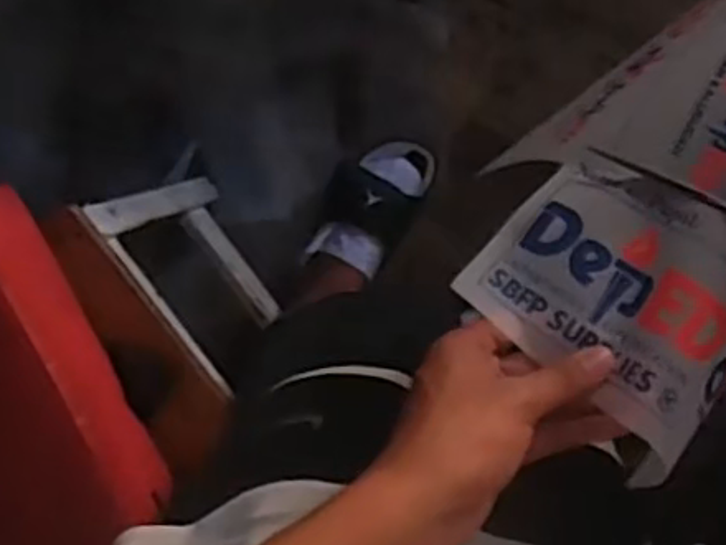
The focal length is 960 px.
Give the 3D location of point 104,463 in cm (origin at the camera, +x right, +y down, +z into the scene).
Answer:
(-21.7, 16.2, 84.4)

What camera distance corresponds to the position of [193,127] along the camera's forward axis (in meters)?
1.41

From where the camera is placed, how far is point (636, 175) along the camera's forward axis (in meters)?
0.51

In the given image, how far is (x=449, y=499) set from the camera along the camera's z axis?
0.42 meters

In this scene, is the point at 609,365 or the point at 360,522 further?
the point at 609,365

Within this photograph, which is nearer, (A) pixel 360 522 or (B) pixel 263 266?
(A) pixel 360 522

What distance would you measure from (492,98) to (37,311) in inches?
27.45

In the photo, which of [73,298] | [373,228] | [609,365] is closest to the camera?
[609,365]

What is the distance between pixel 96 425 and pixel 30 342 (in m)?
0.09

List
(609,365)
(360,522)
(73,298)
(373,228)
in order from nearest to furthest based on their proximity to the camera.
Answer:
(360,522)
(609,365)
(73,298)
(373,228)

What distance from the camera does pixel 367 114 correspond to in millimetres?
1304

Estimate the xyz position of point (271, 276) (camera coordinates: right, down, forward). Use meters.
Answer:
(-0.125, 0.006, 1.356)

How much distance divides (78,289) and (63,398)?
117mm

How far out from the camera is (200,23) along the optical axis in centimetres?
139.3

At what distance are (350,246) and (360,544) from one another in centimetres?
87.6

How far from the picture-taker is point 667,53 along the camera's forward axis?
1.764 ft

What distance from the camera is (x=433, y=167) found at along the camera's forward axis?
1.30 meters

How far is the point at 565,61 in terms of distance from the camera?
128.9 cm

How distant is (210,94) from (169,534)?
0.94m

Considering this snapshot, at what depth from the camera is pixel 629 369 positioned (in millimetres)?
471

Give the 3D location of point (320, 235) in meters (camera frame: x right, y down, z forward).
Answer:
(-0.054, -0.049, 1.289)

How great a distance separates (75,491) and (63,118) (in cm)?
71.1
